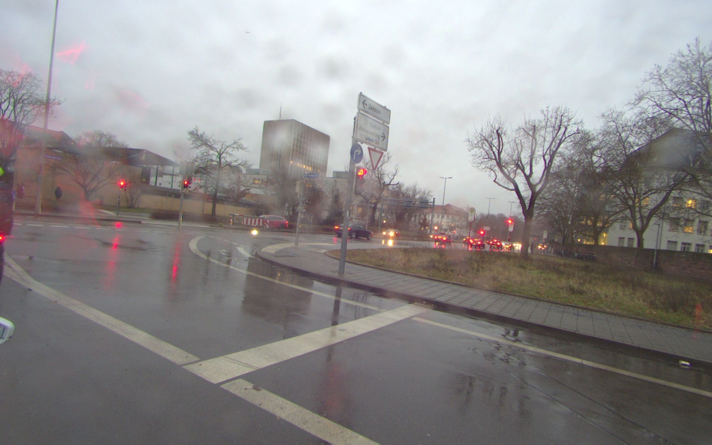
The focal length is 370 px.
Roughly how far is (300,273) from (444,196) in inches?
2561

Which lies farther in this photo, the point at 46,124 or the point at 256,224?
the point at 256,224

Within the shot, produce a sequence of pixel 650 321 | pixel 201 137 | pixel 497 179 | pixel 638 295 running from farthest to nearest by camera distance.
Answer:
pixel 201 137 → pixel 497 179 → pixel 638 295 → pixel 650 321

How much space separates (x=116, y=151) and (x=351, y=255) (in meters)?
34.6

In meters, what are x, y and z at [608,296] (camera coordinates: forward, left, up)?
(10.88, -7.47, -1.84)

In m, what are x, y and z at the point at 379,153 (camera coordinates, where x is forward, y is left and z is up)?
(11.71, -0.71, 2.44)

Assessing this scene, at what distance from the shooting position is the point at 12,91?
990 centimetres

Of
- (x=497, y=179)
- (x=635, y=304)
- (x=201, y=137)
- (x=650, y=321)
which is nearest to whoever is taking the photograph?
(x=650, y=321)

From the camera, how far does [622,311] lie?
939 centimetres

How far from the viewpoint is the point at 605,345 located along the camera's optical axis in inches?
270

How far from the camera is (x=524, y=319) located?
310 inches

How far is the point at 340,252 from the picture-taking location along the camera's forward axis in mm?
16100

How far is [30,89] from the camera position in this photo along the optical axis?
10118 millimetres

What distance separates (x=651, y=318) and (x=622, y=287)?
14.7 ft

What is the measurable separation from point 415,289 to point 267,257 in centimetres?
583

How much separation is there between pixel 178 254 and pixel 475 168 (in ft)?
68.0

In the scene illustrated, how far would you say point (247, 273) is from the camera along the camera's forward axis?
9816 millimetres

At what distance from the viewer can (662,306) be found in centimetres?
1008

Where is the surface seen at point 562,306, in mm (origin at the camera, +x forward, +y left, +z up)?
(9608, -5383, -1867)

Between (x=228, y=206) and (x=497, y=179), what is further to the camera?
(x=228, y=206)

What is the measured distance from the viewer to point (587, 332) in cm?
722

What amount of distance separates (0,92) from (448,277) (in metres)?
15.8

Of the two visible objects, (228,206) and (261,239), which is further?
(228,206)
